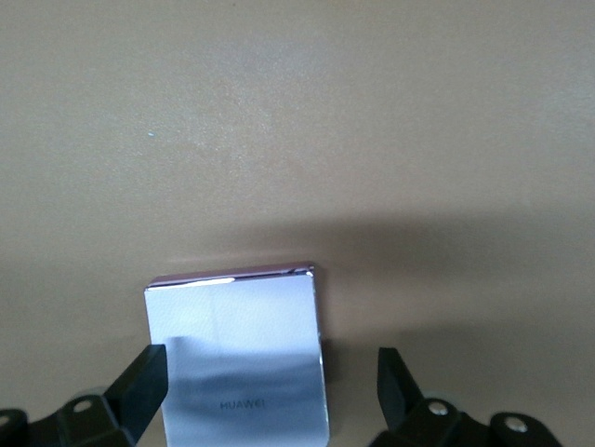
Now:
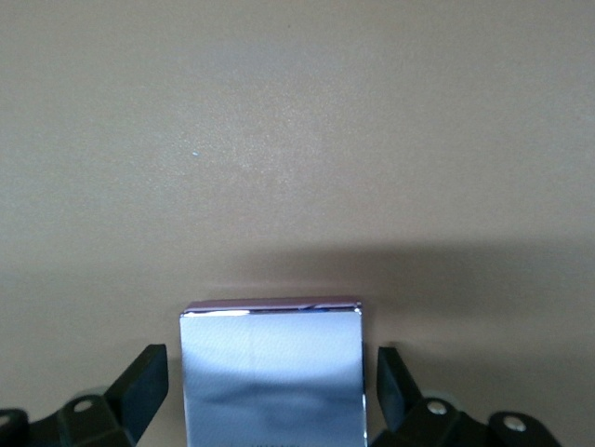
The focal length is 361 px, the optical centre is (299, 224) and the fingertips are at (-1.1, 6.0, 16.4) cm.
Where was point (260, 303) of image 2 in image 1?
[221, 273]
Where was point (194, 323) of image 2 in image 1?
[158, 295]
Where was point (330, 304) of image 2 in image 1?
[285, 269]
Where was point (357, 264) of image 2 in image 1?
[311, 233]
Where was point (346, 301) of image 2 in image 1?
[299, 266]
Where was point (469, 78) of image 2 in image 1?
[407, 52]
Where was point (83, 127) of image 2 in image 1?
[36, 111]
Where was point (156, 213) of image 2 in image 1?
[117, 194]
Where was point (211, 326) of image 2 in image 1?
[174, 297]
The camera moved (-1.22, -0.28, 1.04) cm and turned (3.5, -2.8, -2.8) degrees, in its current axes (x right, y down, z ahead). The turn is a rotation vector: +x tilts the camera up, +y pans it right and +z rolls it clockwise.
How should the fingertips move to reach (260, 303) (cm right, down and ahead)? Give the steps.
Match in image 1: (221, 273)
Lens distortion: small
Without the rotation = (221, 273) rotated by (-3.5, 2.8, 2.8) degrees = (236, 292)
Shift in x = 236 - 260 = -24 px
Pixels from centre = 236 - 299 = -63 px
Depth = (focal length · move right - pixels from centre · move ahead) / shift = (361 · (-1.22) - (-63) · 1.04) / (-24) = (-440.42 - (-65.52)) / (-24) = -374.9 / (-24) = 15.6 cm
Right of the camera = (x - centre x) · depth / focal length = (260 - 299) · 15.6 / 361 = -1.7 cm
Down from the camera = (y - centre y) · depth / focal length = (303 - 224) · 15.6 / 361 = 3.4 cm
Offset = (right, down, depth) - fingertips = (-1.7, 3.4, 15.6) - (-1.1, 6.0, 16.4) = (-0.6, -2.6, -0.8) cm
Would closing now pinch that exact spot? no
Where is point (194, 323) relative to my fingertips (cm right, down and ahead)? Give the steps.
Match in image 1: (158, 295)
Lens distortion: small
Without the rotation = (158, 295) rotated by (-3.5, 2.8, 2.8) degrees = (172, 310)
Shift in x = 172 - 194 = -22 px
Pixels from centre = 172 - 299 = -127 px
Depth = (focal length · move right - pixels from centre · move ahead) / shift = (361 · (-1.22) - (-127) · 1.04) / (-22) = (-440.42 - (-132.08)) / (-22) = -308.34 / (-22) = 14.0 cm
Right of the camera = (x - centre x) · depth / focal length = (194 - 299) · 14.0 / 361 = -4.1 cm
Down from the camera = (y - centre y) · depth / focal length = (323 - 224) · 14.0 / 361 = 3.8 cm
Offset = (right, down, depth) - fingertips = (-4.1, 3.8, 14.0) - (-1.1, 6.0, 16.4) = (-3.0, -2.2, -2.4) cm
Would closing now pinch that exact spot? no
